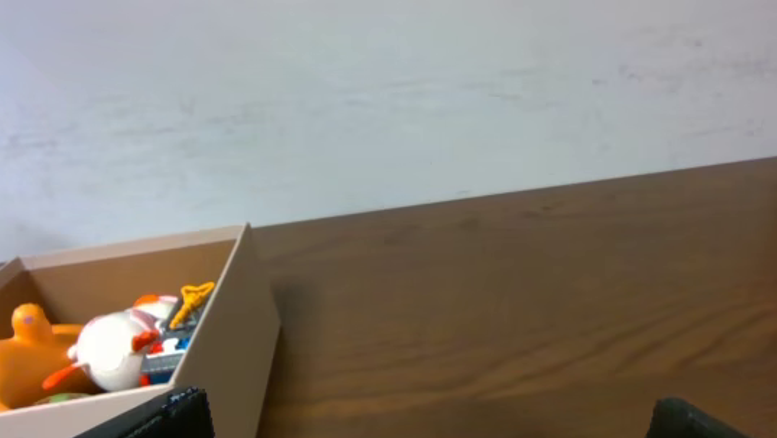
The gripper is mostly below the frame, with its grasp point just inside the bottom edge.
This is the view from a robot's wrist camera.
Laterally, the box at pixel <85, 282> lies away from the gripper tips by 27.6 centimetres to the left.
Horizontally, the orange-yellow toy at pixel <12, 363> is offset from the gripper to the left.
